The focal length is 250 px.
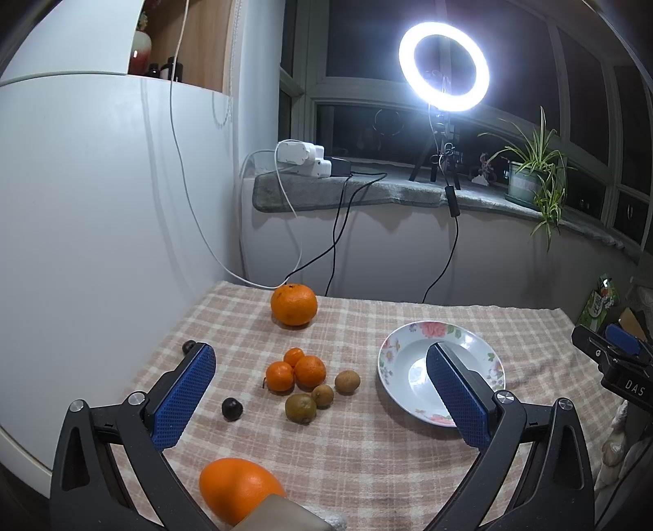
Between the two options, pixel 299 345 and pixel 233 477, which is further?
pixel 299 345

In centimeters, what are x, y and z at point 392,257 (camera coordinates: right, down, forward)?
(16.6, -3.4, 57.7)

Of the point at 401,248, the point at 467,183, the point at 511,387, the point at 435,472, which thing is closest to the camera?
the point at 435,472

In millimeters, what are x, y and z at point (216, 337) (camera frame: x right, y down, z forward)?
(-163, 101, 356)

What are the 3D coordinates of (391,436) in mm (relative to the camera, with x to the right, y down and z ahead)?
(75, 178, 223)

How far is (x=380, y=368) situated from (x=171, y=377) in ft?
0.81

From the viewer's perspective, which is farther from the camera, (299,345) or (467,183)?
(467,183)

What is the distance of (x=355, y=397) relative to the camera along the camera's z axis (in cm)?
27.6

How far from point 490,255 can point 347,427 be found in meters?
0.54

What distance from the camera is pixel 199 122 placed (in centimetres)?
35.6

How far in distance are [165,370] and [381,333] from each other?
329mm

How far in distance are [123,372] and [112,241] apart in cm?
17.3

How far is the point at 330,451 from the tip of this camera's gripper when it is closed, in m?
0.17

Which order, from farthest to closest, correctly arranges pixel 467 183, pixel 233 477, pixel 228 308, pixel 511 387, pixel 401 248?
pixel 467 183
pixel 401 248
pixel 228 308
pixel 511 387
pixel 233 477

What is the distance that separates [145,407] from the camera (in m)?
0.06

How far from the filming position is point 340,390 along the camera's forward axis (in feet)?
0.91

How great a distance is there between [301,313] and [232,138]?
1.367ft

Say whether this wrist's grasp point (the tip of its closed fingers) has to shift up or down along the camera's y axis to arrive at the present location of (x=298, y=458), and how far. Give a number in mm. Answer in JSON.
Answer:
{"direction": "down", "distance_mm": 152}

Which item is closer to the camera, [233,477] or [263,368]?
[233,477]

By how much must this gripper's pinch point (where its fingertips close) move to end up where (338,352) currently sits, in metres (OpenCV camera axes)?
(0.024, 0.079, 0.213)

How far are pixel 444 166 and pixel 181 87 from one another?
1.815ft

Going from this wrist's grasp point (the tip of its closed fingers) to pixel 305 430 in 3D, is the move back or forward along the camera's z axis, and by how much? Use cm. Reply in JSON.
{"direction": "forward", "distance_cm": 10.1}

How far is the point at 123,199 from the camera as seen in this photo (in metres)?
0.23

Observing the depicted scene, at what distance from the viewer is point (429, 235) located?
539mm

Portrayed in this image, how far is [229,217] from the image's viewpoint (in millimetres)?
539

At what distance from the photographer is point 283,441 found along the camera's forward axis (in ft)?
0.71

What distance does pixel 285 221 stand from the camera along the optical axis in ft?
1.88
